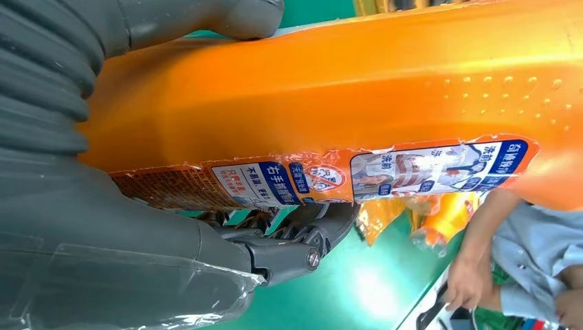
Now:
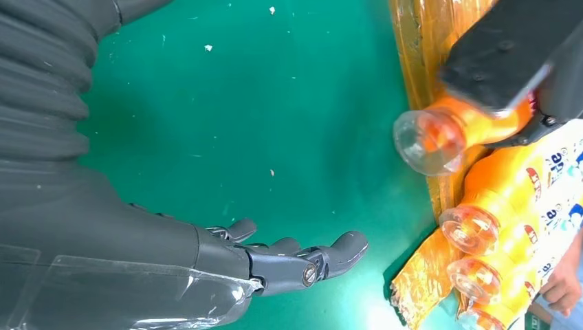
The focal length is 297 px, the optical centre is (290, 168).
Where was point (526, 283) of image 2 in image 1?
[466, 202]
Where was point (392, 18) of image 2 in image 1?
out of view
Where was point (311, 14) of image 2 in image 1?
out of view
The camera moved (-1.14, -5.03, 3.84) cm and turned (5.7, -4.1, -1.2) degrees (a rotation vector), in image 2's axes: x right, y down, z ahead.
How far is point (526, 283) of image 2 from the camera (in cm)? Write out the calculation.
Match in image 1: (466, 202)
Lens distortion: small
Corrected for the turn = (466, 202) rotated by (-5.7, 4.1, 1.2) degrees = (498, 239)
Shift in y = 239 - 283 = -44 px
Pixels from centre = 239 - 168 = 71 px
Depth = (focal length · move down - pixels from centre · move ahead) / shift = (297 · (-5.03) - 71 · 3.84) / (-44) = (-1493.91 - 272.64) / (-44) = -1766.55 / (-44) = 40.1 cm
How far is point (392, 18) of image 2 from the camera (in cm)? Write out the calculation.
Match in image 1: out of view, so can't triangulate
Depth by eye ≈ 24.7 cm
